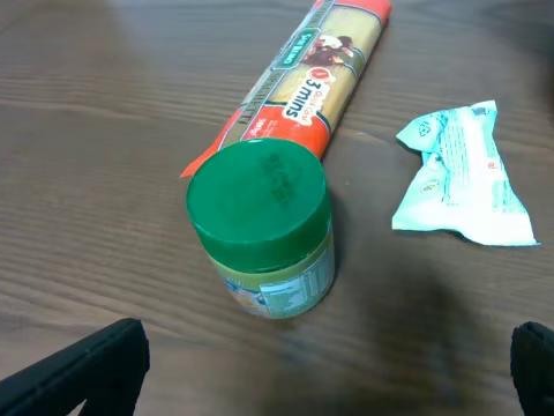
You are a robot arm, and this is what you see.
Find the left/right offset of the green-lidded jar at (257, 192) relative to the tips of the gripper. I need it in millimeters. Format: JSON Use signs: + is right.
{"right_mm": -31}
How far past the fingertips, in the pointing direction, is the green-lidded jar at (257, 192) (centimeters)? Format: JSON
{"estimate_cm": 8.6}
